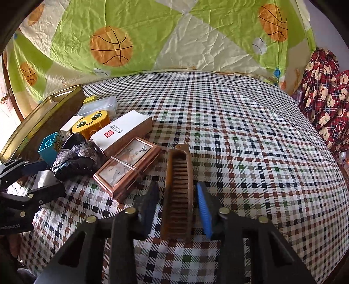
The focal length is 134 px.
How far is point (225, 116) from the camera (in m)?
0.212
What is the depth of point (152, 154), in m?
0.138
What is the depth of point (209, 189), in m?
0.125
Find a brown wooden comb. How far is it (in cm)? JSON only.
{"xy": [179, 174], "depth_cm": 12.2}
